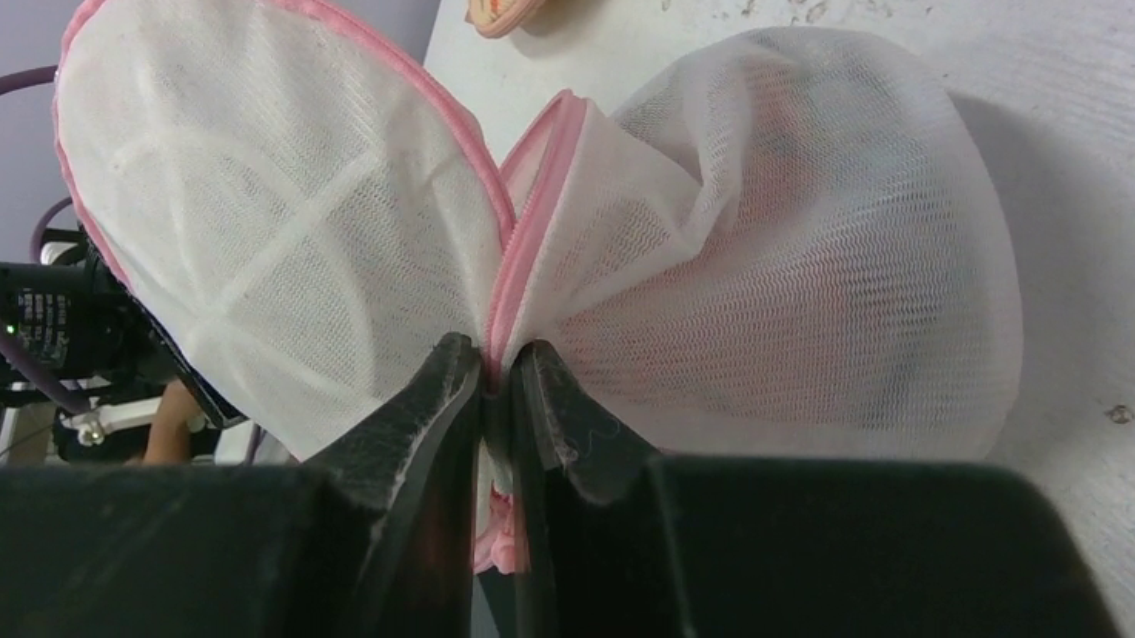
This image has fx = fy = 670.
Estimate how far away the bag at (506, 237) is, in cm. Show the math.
Physical span ≈ 24.0 cm
Endpoints: (70, 188), (1018, 296)
Apparent span = √((1018 − 70)² + (296 − 188)²) = 954 px
Depth = focal length × physical span / apparent span = 670 × 24.0 / 954 = 16.9 cm
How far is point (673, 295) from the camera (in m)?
0.15
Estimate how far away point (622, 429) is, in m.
0.09
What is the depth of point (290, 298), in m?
0.15
